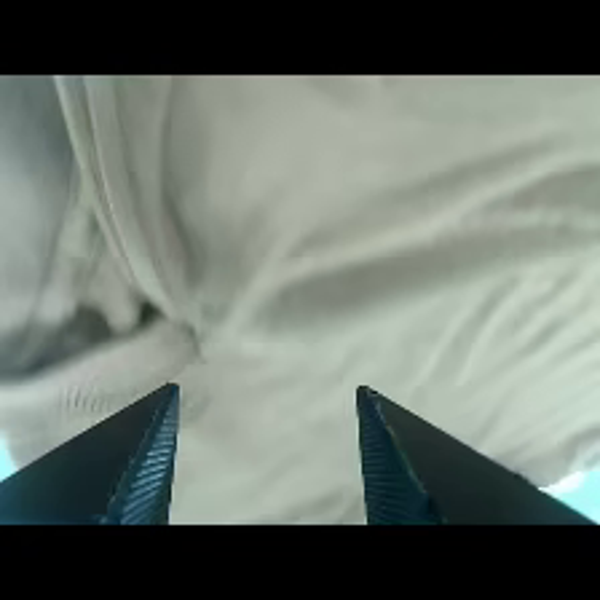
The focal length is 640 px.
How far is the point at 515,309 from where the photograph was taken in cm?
29.5

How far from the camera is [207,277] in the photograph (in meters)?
0.207

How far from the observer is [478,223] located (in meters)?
0.247

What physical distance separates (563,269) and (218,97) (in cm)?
19.3

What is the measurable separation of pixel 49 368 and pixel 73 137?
0.078m

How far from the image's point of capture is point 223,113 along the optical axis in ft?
0.570

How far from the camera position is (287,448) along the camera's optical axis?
0.288 meters

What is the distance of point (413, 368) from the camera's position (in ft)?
0.950

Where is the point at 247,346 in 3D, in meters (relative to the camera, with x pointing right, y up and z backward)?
(-0.012, -0.013, -0.236)

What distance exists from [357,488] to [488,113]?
0.666 ft

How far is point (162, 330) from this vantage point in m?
0.214

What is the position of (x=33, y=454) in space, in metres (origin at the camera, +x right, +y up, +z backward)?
(-0.086, -0.050, -0.225)

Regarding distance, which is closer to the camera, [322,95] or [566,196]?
[322,95]

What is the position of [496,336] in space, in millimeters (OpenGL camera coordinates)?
(102, -12, -302)

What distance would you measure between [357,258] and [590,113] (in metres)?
0.100

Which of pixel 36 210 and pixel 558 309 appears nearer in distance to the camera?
pixel 36 210

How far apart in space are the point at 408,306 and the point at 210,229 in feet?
0.332

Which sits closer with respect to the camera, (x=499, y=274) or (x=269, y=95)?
(x=269, y=95)

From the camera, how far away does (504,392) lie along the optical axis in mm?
339

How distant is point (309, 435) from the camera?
29.1 cm

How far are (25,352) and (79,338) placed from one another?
1.6 centimetres
